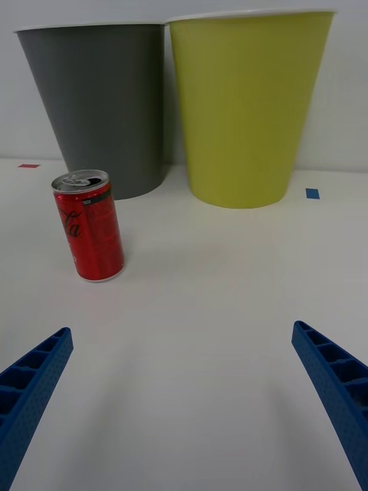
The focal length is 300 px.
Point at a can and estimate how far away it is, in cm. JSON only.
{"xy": [87, 212], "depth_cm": 26.4}
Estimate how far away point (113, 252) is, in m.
0.300
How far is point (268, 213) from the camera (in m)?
0.424
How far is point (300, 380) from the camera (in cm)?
21.4
